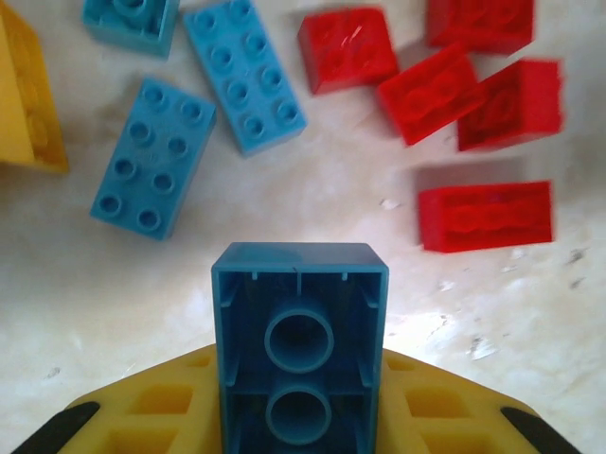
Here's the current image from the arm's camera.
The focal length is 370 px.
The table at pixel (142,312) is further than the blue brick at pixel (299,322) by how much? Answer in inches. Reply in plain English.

About 3.5 inches further away.

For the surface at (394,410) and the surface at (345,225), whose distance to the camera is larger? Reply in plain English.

The surface at (345,225) is more distant.

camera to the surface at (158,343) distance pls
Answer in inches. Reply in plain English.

Somewhere near 6.9 inches.

